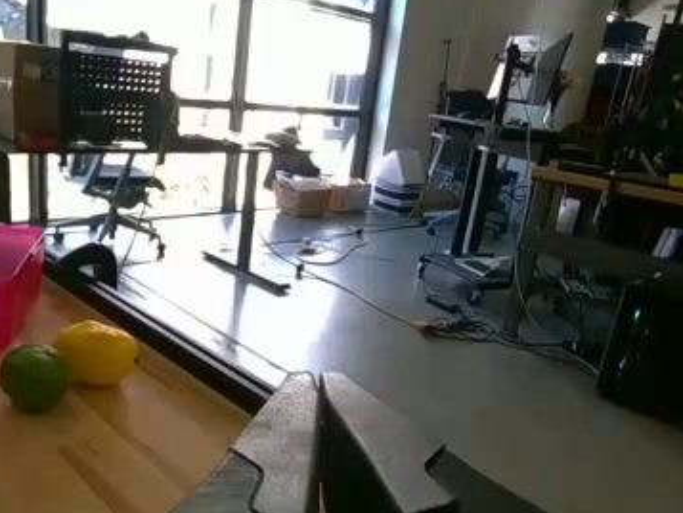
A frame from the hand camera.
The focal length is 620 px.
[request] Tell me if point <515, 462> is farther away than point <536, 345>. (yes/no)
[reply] No
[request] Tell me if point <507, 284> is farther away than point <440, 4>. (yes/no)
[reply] No
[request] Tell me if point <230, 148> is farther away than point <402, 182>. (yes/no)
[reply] No
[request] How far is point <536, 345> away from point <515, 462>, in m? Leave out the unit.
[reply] 1.14
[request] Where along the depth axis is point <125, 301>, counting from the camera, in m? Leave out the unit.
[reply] 0.61
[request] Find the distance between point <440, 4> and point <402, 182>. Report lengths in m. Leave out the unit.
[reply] 1.49
